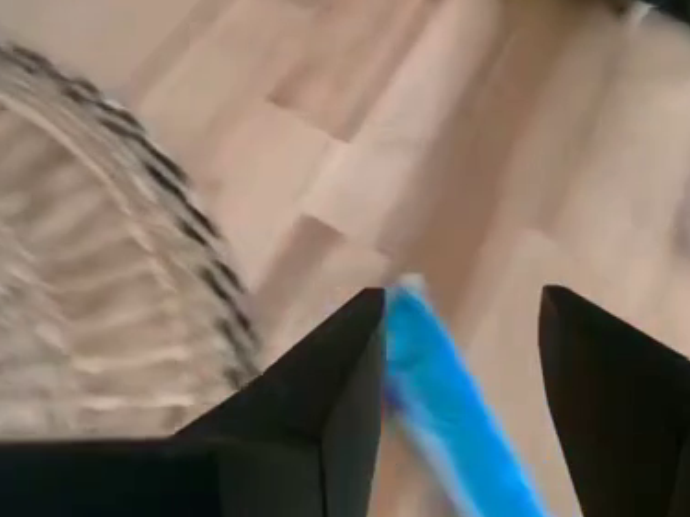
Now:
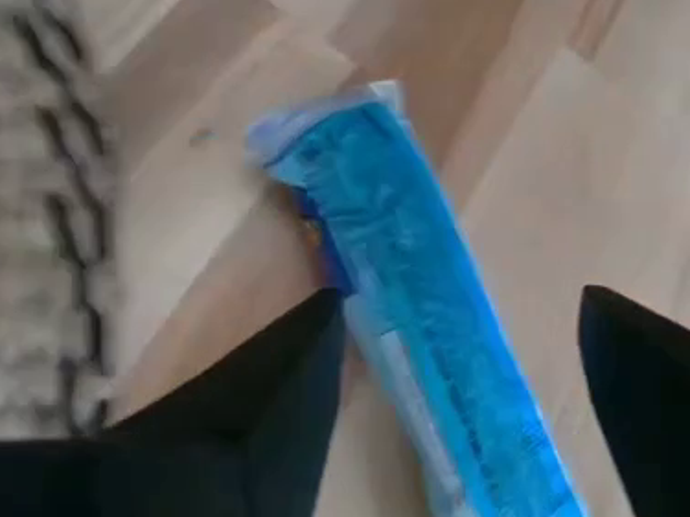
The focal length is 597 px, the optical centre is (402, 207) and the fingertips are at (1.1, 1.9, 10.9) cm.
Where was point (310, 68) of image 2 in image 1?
[363, 269]
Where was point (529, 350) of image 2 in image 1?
[520, 441]
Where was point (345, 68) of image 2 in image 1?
[385, 265]
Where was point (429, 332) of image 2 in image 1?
[449, 431]
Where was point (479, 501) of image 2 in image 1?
out of view
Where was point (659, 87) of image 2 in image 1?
[599, 245]
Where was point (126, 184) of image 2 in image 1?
[267, 357]
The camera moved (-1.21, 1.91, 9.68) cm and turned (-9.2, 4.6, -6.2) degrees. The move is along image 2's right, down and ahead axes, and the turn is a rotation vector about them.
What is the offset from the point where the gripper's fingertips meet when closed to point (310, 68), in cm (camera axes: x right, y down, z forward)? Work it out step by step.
Match in image 1: (363, 269)
Lens distortion: small
Corrected for the turn = (363, 269) rotated by (9.2, -4.6, 6.2) degrees = (313, 166)
Shift in y = 166 - 68 = 98 px
Pixels from centre = 166 - 207 = -41 px
Depth = (focal length * move down - pixels from centre * move ahead) / shift = (597 * 1.91 - (-41) * 9.68) / 98 = (1140.27 - (-396.88)) / 98 = 1537.15 / 98 = 15.7 cm
Right of the camera = (x - centre x) * depth / focal length = (310 - 402) * 15.7 / 597 = -2.4 cm
Down from the camera = (y - centre y) * depth / focal length = (68 - 207) * 15.7 / 597 = -3.7 cm
From the fingertips = (right, down, depth) - fingertips = (-2.4, -3.7, 15.7) - (1.1, 1.9, 10.9) = (-3.5, -5.6, 4.8) cm
Would closing now pinch that exact spot? no
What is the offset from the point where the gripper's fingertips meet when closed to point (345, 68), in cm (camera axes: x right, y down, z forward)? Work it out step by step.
Match in image 1: (385, 265)
Lens distortion: small
Corrected for the turn = (385, 265) rotated by (9.2, -4.6, 6.2) degrees = (336, 164)
Shift in y = 164 - 68 = 96 px
Pixels from centre = 164 - 207 = -43 px
Depth = (focal length * move down - pixels from centre * move ahead) / shift = (597 * 1.91 - (-43) * 9.68) / 96 = (1140.27 - (-416.24)) / 96 = 1556.51 / 96 = 16.2 cm
Right of the camera = (x - centre x) * depth / focal length = (345 - 402) * 16.2 / 597 = -1.5 cm
Down from the camera = (y - centre y) * depth / focal length = (68 - 207) * 16.2 / 597 = -3.8 cm
From the fingertips = (right, down, depth) - fingertips = (-1.5, -3.8, 16.2) - (1.1, 1.9, 10.9) = (-2.6, -5.7, 5.3) cm
Would closing now pinch that exact spot? no
